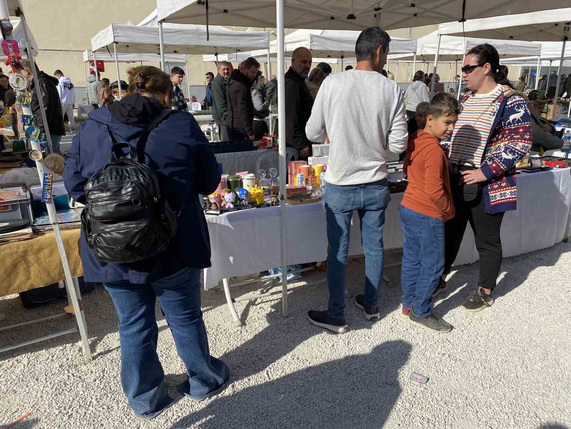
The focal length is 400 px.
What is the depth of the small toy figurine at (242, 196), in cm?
267.6
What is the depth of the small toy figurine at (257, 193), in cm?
268.9
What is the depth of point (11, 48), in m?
1.78
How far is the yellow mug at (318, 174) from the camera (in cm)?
315.8
